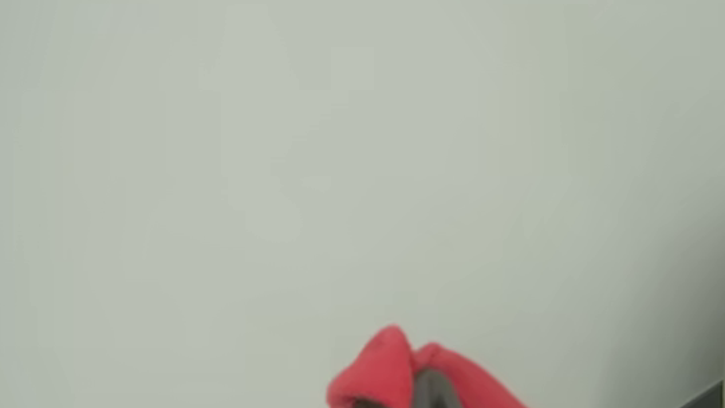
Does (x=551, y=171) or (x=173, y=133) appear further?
(x=551, y=171)

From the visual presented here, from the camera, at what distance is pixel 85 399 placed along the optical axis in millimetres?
386

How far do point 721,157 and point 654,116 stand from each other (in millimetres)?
102

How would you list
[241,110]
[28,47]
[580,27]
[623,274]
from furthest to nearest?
[623,274] → [580,27] → [241,110] → [28,47]

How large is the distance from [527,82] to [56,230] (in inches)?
12.25

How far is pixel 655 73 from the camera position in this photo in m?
0.512

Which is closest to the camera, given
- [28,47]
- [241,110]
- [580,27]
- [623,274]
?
[28,47]

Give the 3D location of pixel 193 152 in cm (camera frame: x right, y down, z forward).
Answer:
(-9.4, -2.7, 38.3)

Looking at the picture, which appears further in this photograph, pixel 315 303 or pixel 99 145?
pixel 315 303

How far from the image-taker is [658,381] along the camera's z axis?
2.029 feet

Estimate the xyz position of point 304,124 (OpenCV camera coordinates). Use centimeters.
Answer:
(-3.4, -4.6, 40.6)

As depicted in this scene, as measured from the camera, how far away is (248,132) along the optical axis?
0.393 m

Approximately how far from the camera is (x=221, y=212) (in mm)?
396

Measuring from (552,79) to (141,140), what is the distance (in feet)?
0.915

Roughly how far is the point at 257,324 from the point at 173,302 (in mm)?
55

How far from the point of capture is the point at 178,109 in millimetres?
374

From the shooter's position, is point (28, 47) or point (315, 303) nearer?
point (28, 47)

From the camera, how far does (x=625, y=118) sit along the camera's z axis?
51.1 cm

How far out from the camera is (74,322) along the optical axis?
375 millimetres

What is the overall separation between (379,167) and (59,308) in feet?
0.675

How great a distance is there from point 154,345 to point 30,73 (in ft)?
0.532

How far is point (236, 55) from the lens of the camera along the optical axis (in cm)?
38.1

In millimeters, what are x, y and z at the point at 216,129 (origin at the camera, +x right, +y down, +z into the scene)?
(-82, -40, 385)
